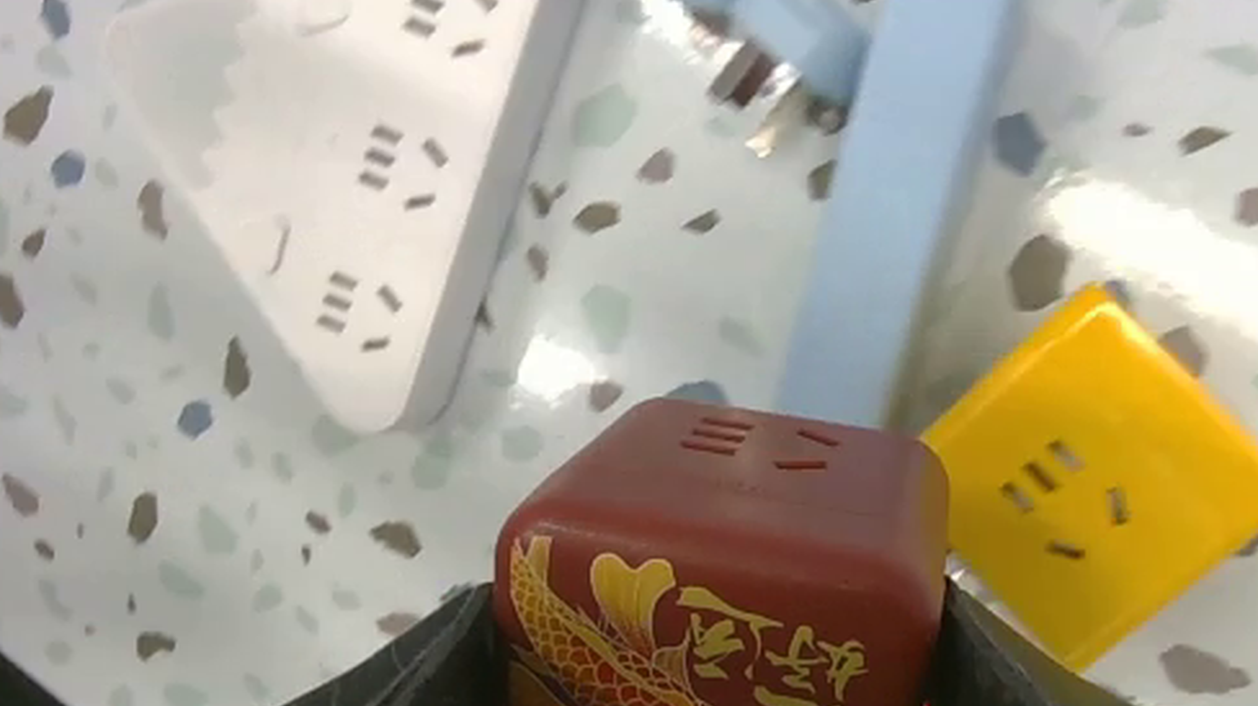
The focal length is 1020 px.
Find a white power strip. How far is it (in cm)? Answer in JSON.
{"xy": [338, 101], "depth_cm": 27.0}
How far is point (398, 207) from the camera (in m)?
0.274
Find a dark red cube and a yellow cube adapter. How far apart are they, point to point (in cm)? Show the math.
Dark red cube: at (717, 599), depth ≈ 12.0 cm
Yellow cube adapter: at (1107, 483), depth ≈ 20.1 cm
Offset across the image ≈ 7.8 cm
Depth offset = 20.1 − 12.0 = 8.1 cm
Straight-line distance = √(offset across the image² + depth offset²) = √(7.8² + 8.1²) = 11.2 cm
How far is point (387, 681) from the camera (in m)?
0.106
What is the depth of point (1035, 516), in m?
0.207
